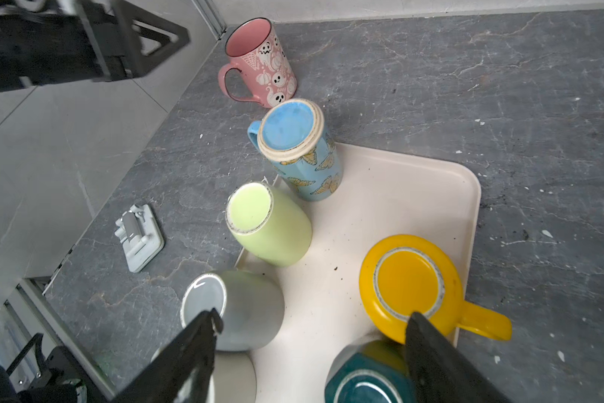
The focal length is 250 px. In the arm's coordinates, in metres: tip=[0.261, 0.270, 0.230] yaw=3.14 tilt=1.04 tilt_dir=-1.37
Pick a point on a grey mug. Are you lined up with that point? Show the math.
Grey mug: pixel (239, 308)
Going straight down, the gripper lands at: (374, 332)
Offset right in the picture ≈ -0.118 m
Offset up in the picture ≈ 0.021 m
Picture right, in the arm's axes = (cos(yaw), sin(yaw)) = (cos(3.14), sin(3.14)) = (-1.000, 0.002)
Picture up, in the arm's axes = (-sin(yaw), cos(yaw)) = (-0.002, -1.000)
Move = offset right × picture right + offset up × picture up = -0.118 × (-1.000, 0.002) + 0.021 × (-0.002, -1.000) = (0.118, -0.021) m
Goal = tip + move = (0.261, 0.270) + (0.118, -0.021) = (0.379, 0.249) m
Length of the move = √(0.118² + (-0.021)²) = 0.120 m
Lined up (within 0.02 m)? 0.120 ≥ 0.02, so no
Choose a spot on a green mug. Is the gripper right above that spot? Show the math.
Green mug: pixel (269, 226)
Going straight down, the gripper lands at: (374, 332)
Offset right in the picture ≈ -0.085 m
Offset up in the picture ≈ 0.091 m
Picture right, in the arm's axes = (cos(yaw), sin(yaw)) = (cos(3.14), sin(3.14)) = (-1.000, 0.002)
Picture up, in the arm's axes = (-sin(yaw), cos(yaw)) = (-0.002, -1.000)
Move = offset right × picture right + offset up × picture up = -0.085 × (-1.000, 0.002) + 0.091 × (-0.002, -1.000) = (0.085, -0.091) m
Goal = tip + move = (0.261, 0.270) + (0.085, -0.091) = (0.346, 0.179) m
Length of the move = √(0.085² + (-0.091)²) = 0.125 m
Lined up (within 0.02 m)? 0.125 ≥ 0.02, so no
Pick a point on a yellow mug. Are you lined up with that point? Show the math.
Yellow mug: pixel (409, 287)
Going straight down, the gripper lands at: (374, 332)
Offset right in the picture ≈ 0.041 m
Offset up in the picture ≈ 0.026 m
Picture right, in the arm's axes = (cos(yaw), sin(yaw)) = (cos(3.14), sin(3.14)) = (-1.000, 0.002)
Picture up, in the arm's axes = (-sin(yaw), cos(yaw)) = (-0.002, -1.000)
Move = offset right × picture right + offset up × picture up = 0.041 × (-1.000, 0.002) + 0.026 × (-0.002, -1.000) = (-0.041, -0.026) m
Goal = tip + move = (0.261, 0.270) + (-0.041, -0.026) = (0.220, 0.244) m
Length of the move = √((-0.041)² + (-0.026)²) = 0.049 m
Lined up (within 0.02 m)? 0.049 ≥ 0.02, so no
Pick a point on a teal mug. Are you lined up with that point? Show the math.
Teal mug: pixel (368, 377)
Going straight down, the gripper lands at: (374, 332)
Offset right in the picture ≈ 0.005 m, ignoring height (the point only appears left of the landing spot because of the viewpoint)
Offset up in the picture ≈ -0.026 m
Picture right, in the arm's axes = (cos(yaw), sin(yaw)) = (cos(3.14), sin(3.14)) = (-1.000, 0.002)
Picture up, in the arm's axes = (-sin(yaw), cos(yaw)) = (-0.002, -1.000)
Move = offset right × picture right + offset up × picture up = 0.005 × (-1.000, 0.002) + (-0.026) × (-0.002, -1.000) = (-0.005, 0.026) m
Goal = tip + move = (0.261, 0.270) + (-0.005, 0.026) = (0.256, 0.296) m
Length of the move = √((-0.005)² + 0.026²) = 0.026 m
Lined up (within 0.02 m)? 0.026 ≥ 0.02, so no
